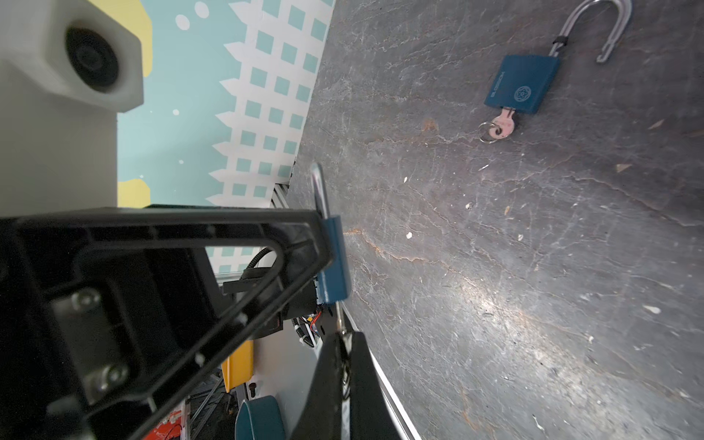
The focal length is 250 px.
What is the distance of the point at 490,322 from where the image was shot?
0.668ft

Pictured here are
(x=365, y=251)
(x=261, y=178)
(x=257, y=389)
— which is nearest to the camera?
(x=365, y=251)

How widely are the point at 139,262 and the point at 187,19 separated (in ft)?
1.647

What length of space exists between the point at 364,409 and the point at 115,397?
0.228 feet

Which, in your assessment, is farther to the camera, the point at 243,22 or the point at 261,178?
the point at 261,178

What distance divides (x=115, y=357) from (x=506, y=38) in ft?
0.966

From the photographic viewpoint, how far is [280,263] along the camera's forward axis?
7.7 centimetres

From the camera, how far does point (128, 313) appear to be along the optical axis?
0.075m

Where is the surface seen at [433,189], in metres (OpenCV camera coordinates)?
(0.090, -0.021, 0.253)

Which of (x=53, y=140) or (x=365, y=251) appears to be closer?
(x=53, y=140)

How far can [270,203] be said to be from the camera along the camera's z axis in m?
0.658

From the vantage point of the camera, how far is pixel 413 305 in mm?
267

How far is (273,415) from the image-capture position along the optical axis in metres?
0.516

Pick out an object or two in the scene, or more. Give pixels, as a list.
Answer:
- key [339, 318]

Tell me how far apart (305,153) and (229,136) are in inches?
6.91

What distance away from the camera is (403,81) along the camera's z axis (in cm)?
29.4

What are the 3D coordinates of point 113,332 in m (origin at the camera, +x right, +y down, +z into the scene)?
(-0.068, 0.034, 0.072)

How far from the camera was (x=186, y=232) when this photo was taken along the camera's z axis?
0.246 feet
